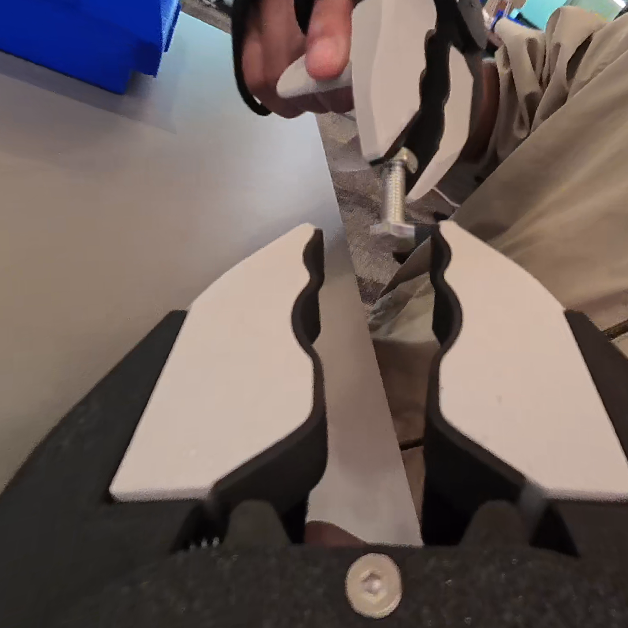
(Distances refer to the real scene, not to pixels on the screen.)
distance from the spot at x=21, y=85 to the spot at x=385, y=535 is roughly 35.6 centimetres
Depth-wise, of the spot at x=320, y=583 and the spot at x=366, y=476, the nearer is the spot at x=320, y=583.
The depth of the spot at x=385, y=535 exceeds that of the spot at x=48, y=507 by 14.7 centimetres.
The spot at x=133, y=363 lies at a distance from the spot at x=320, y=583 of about 5.1 centimetres.
